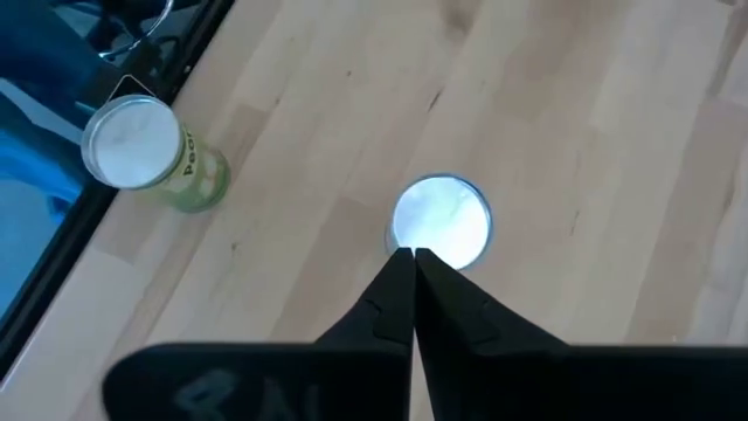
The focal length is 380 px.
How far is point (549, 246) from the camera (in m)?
0.343
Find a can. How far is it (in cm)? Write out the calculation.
Pixel: (144, 152)
Opposite edges: (145, 190), (172, 112)
Apparent size = sqrt((172 - 145)^2 + (190 - 112)^2) = 83 px
Physical size: about 5.7 cm
Distance from the camera = focal length * physical size / apparent size = 380 * 5.7 / 83 = 26.1 cm
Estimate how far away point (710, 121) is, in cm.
36.8
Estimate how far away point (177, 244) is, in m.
0.342
